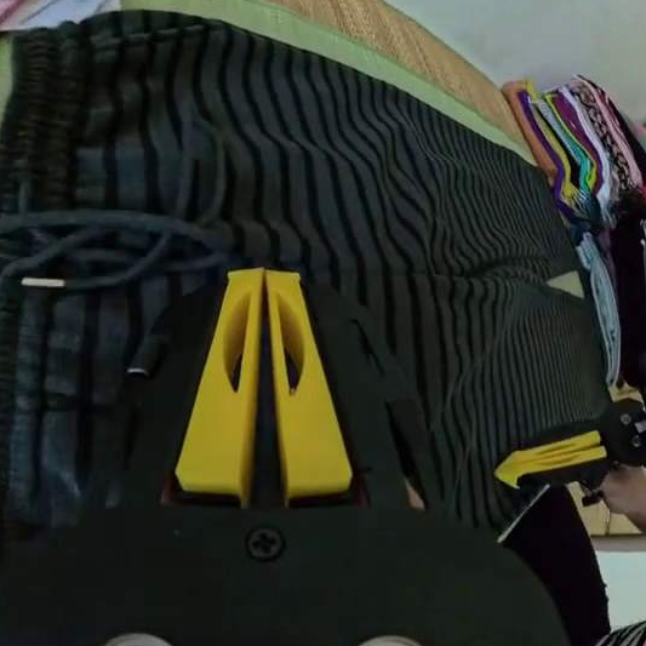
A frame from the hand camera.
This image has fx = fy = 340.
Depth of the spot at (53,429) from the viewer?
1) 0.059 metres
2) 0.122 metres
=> 2
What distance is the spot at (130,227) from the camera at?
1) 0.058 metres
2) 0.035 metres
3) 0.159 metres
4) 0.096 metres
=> 3
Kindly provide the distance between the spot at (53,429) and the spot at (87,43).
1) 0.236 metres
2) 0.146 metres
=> 1
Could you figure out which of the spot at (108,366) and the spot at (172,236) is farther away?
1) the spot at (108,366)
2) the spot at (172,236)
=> 2
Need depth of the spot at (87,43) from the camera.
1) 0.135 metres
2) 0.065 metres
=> 1
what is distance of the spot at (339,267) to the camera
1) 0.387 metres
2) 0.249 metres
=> 2
